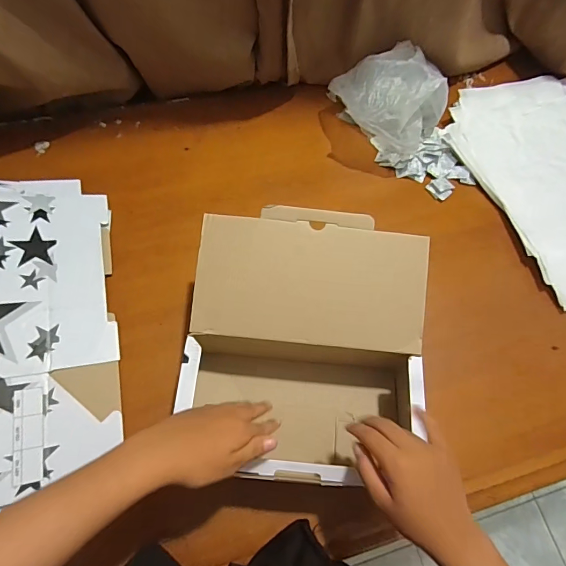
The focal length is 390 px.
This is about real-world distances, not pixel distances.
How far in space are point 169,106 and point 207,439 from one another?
0.61 m

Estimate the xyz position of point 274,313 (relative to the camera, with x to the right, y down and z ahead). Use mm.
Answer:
(-10, 38, 482)

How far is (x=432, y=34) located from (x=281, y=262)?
483mm

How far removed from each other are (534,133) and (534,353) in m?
0.41

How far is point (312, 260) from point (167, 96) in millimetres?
455

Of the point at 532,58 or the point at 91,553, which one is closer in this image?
the point at 91,553

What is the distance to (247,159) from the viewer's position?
0.70 meters

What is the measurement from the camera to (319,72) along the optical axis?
0.72m

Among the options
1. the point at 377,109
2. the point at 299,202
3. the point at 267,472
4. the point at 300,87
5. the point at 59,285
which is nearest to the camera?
the point at 267,472

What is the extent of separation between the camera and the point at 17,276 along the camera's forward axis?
53.8 cm

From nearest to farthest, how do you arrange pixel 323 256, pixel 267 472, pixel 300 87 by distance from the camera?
1. pixel 267 472
2. pixel 323 256
3. pixel 300 87

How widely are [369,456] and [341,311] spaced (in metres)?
0.17

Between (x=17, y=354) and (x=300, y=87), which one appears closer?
(x=17, y=354)

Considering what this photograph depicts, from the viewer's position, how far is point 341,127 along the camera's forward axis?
2.383ft

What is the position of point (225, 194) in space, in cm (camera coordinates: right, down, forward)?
(-9.7, -15.1, 66.9)

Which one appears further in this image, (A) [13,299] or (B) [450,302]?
(B) [450,302]

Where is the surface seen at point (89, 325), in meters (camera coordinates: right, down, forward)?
(-0.267, 0.059, 0.544)

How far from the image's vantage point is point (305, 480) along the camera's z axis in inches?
16.16

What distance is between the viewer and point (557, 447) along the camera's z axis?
0.52 meters

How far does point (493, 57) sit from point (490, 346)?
577 mm

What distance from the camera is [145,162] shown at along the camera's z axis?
667 mm

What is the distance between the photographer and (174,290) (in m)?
0.59

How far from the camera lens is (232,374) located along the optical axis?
54.0 cm
